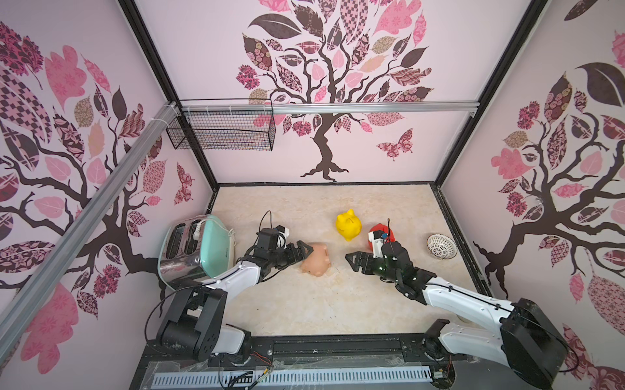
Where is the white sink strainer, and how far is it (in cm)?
(442, 246), 97.7 cm
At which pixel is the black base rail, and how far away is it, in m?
(397, 353), 0.755 m
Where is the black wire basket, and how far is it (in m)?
(213, 131), 1.233 m
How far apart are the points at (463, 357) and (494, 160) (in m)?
0.705
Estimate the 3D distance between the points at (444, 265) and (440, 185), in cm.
49.9
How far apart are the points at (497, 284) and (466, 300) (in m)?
0.530
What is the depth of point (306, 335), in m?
0.786
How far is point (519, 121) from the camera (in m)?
0.790
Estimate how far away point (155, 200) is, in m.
0.825
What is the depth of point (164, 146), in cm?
85.8
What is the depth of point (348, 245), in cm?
100.7
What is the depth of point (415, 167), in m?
1.234
